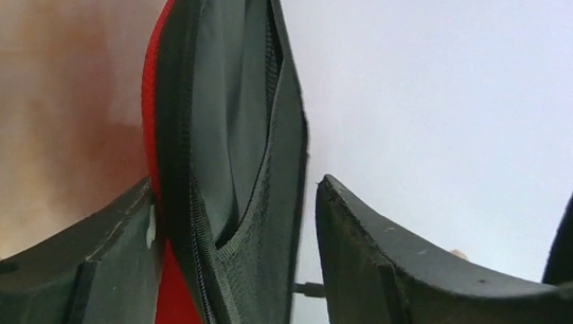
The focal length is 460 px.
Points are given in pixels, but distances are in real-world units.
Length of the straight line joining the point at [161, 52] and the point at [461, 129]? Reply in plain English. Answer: The point at [161, 52] and the point at [461, 129] are 33.6 inches apart.
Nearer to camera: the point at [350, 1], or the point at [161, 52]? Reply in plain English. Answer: Looking at the point at [350, 1] and the point at [161, 52], what sits nearer the lens is the point at [161, 52].
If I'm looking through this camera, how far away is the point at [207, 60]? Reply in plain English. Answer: Relative to the camera, the point at [207, 60] sits at a depth of 5.4 inches.
